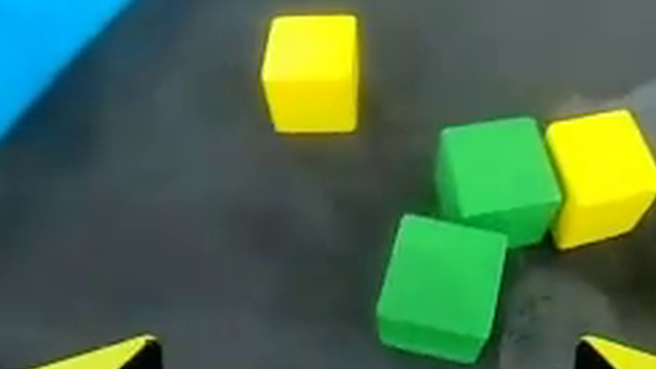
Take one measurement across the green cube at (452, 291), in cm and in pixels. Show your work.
Actual size ≈ 2.8 cm
Edges: (386, 277), (497, 302)
Size in the image = √((497 - 386)² + (302 - 277)²) = 114 px
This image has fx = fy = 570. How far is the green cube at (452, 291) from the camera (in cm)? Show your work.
Depth = focal length × actual size / size in the image = 570 × 2.8 / 114 = 14.0 cm
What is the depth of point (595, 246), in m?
0.176
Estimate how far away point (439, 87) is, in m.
0.215
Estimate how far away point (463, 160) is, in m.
0.162
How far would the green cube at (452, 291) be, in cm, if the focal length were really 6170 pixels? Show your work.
Depth = focal length × actual size / size in the image = 6170 × 2.8 / 114 = 151.5 cm
